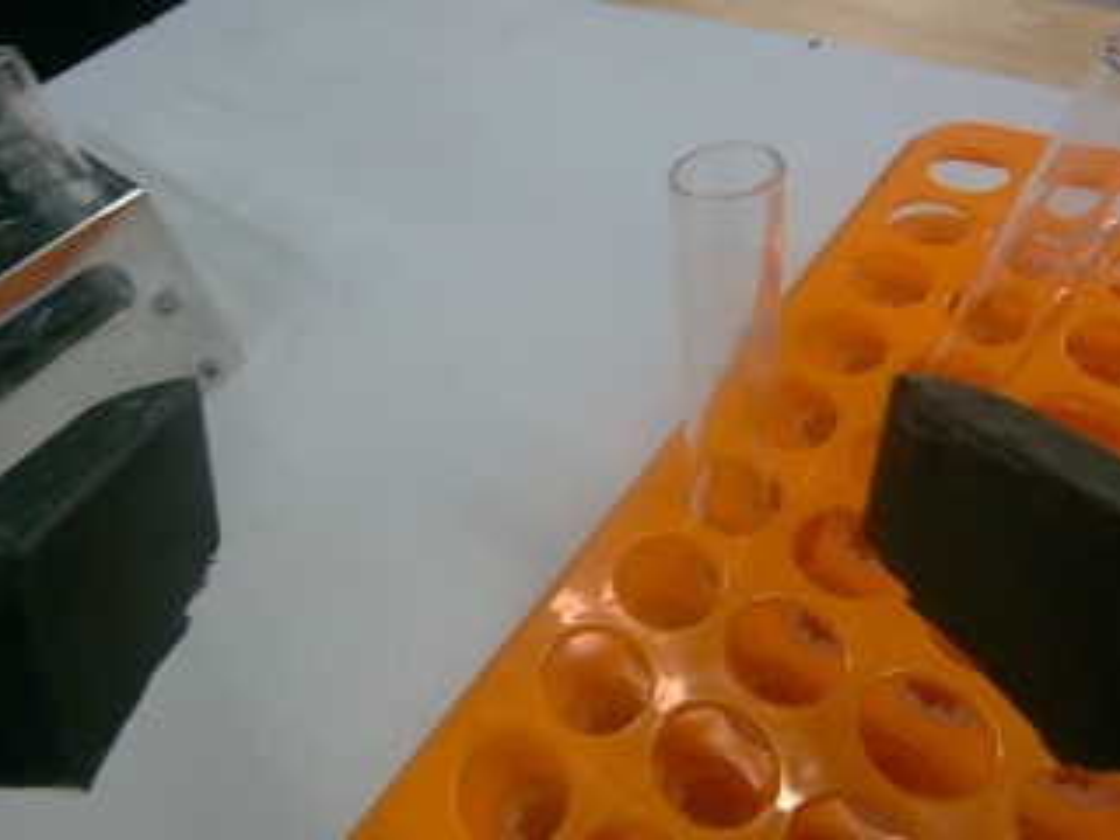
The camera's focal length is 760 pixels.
distance from the tube located at (726, 183) to the orange plastic rack located at (719, 694) (centimeters): 8.0
the tube located at (726, 183) width (real) (centimeters): 1.4
the tube located at (726, 183) range from camera (centimeters): 10.1
